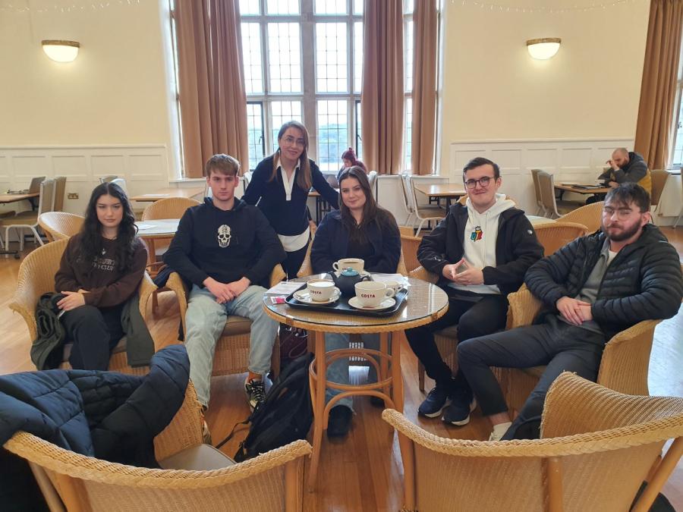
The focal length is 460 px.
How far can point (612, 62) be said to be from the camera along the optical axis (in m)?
5.82

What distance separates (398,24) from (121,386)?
5900 millimetres

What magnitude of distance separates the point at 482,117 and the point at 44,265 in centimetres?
533

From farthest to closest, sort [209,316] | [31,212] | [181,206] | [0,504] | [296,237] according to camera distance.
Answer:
1. [31,212]
2. [181,206]
3. [296,237]
4. [209,316]
5. [0,504]

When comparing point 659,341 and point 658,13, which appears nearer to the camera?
point 659,341

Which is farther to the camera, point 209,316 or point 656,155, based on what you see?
point 656,155

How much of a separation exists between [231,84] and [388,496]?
17.8ft

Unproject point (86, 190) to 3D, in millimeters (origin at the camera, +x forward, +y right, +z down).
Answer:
(5980, -3293, -844)

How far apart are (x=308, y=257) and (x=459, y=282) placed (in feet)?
2.41

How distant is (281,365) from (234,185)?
0.96 m

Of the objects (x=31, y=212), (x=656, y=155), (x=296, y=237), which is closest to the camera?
(x=296, y=237)

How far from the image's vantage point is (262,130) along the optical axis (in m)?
6.50

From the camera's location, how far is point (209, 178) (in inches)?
89.6

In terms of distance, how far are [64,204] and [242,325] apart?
5.03 m

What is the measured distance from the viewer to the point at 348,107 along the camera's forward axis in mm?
6480

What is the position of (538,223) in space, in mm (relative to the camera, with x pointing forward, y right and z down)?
(2932, 1248, -207)

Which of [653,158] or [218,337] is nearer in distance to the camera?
[218,337]

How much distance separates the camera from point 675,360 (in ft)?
8.26

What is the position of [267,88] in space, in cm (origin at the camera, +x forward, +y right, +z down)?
(639, -102, -232)

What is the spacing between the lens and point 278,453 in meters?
0.79

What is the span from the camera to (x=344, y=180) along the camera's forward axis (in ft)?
7.13

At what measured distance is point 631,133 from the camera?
602cm

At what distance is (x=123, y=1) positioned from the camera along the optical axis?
18.0 feet
